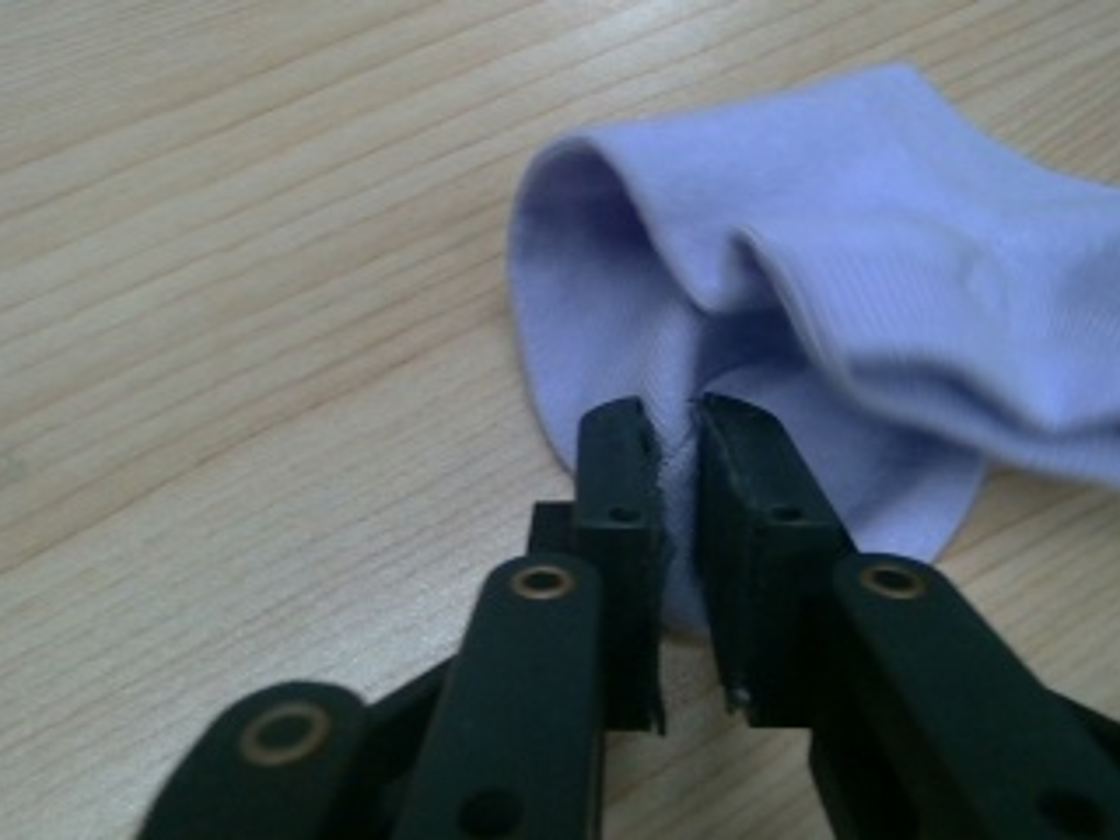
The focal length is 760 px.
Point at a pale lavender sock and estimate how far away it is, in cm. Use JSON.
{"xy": [799, 253], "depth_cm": 8.1}
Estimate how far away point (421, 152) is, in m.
0.14
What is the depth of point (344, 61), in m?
0.15
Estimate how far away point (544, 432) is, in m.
0.11
